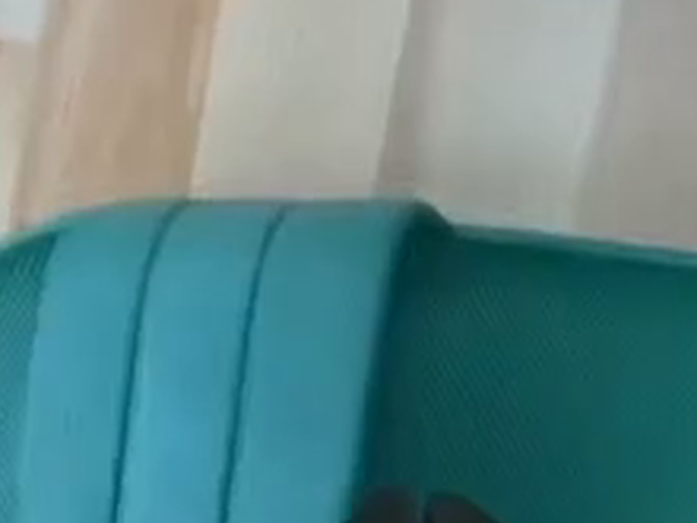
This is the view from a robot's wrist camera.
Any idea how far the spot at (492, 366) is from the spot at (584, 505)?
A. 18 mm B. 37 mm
B.
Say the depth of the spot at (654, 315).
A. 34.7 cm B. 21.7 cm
B.
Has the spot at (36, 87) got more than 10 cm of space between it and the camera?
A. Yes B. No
A.
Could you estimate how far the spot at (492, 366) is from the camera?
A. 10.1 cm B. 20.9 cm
B.
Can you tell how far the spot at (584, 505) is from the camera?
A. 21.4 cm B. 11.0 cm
A.
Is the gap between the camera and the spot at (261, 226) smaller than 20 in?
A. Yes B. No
A.
